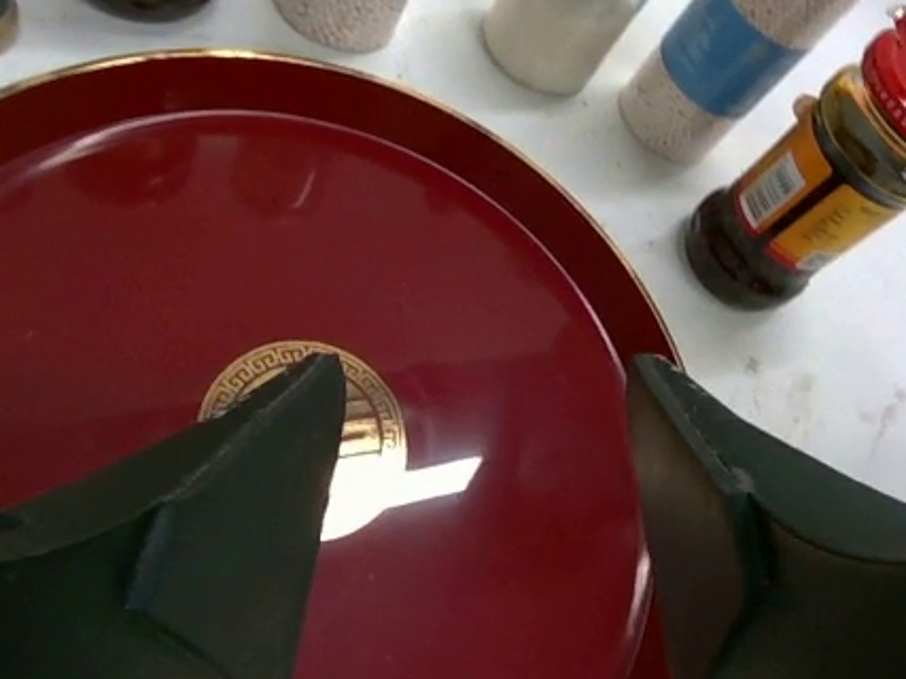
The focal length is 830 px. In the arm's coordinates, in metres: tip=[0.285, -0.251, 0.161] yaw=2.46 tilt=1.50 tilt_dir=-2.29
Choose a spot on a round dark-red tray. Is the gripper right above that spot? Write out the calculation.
Round dark-red tray: pixel (88, 257)
Where the gripper would land: (292, 577)
Gap right in the image ≈ -0.085 m
Gap up in the image ≈ 0.095 m
Image right, in the arm's axes = (cos(yaw), sin(yaw)) = (cos(2.46), sin(2.46)) = (-0.777, 0.630)
Image up, in the arm's axes = (-sin(yaw), cos(yaw)) = (-0.630, -0.777)
Move = gap right * image right + gap up * image up = -0.085 * (-0.777, 0.630) + 0.095 * (-0.630, -0.777) = (0.006, -0.127) m
Target = tip + move = (0.285, -0.251) + (0.006, -0.127) = (0.291, -0.378) m
Distance to move = sqrt(0.006^2 + (-0.127)^2) = 0.127 m
Lined up (within 0.02 m)? 0.127 >= 0.02, so no
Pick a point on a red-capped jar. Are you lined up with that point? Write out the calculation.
Red-capped jar: pixel (902, 119)
Where the gripper would land: (292, 577)
Gap right in the image ≈ 0.171 m
Gap up in the image ≈ 0.151 m
Image right, in the arm's axes = (cos(yaw), sin(yaw)) = (cos(2.46), sin(2.46)) = (-0.777, 0.630)
Image up, in the arm's axes = (-sin(yaw), cos(yaw)) = (-0.630, -0.777)
Move = gap right * image right + gap up * image up = 0.171 * (-0.777, 0.630) + 0.151 * (-0.630, -0.777) = (-0.228, -0.010) m
Target = tip + move = (0.285, -0.251) + (-0.228, -0.010) = (0.057, -0.261) m
Distance to move = sqrt((-0.228)^2 + (-0.010)^2) = 0.228 m
Lined up (within 0.02 m)? 0.228 >= 0.02, so no
